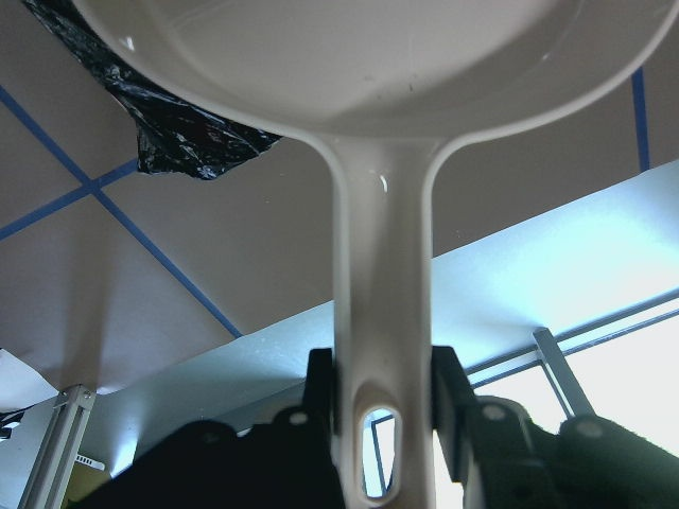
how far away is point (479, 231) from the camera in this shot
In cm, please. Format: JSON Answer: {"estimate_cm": 52.7}
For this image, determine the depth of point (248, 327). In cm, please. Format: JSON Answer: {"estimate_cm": 57.6}
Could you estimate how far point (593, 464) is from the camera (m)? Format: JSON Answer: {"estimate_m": 0.096}
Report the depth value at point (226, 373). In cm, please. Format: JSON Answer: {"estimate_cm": 179.6}
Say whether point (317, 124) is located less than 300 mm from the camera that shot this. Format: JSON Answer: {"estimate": true}
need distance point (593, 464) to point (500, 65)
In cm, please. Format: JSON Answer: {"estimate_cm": 13.6}
